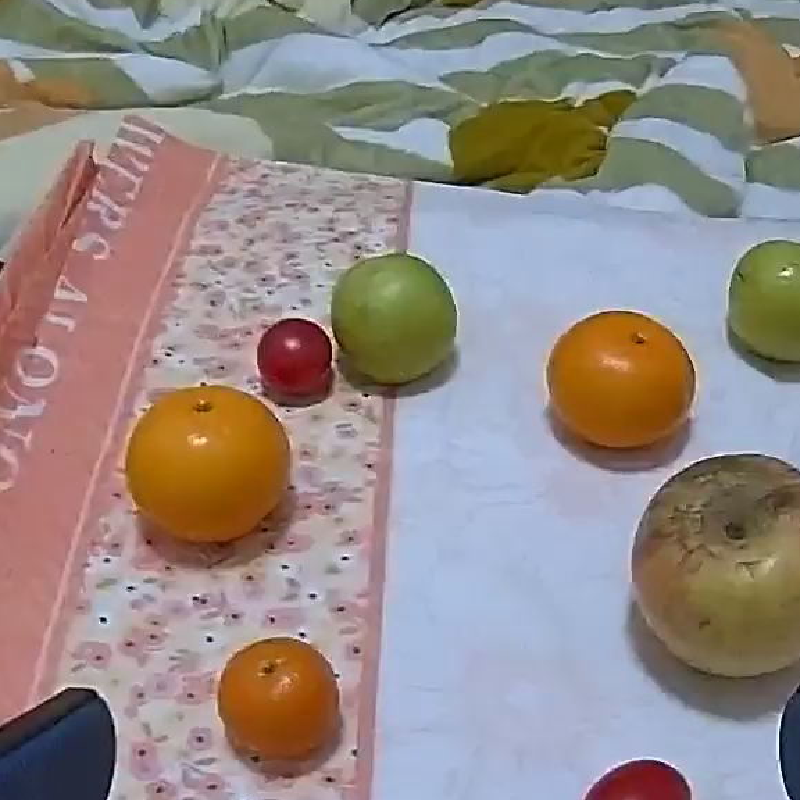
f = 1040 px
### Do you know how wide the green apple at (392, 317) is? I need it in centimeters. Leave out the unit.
5.1

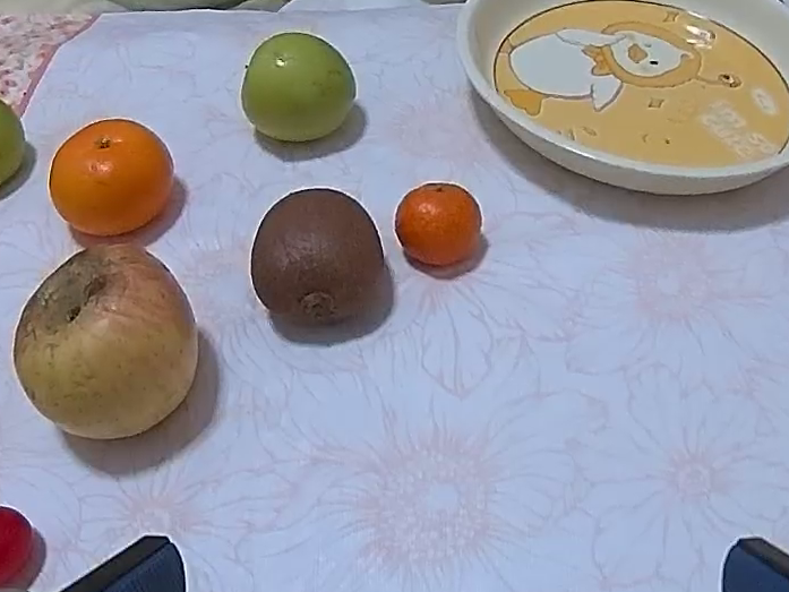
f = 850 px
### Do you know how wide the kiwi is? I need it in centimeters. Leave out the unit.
5.3

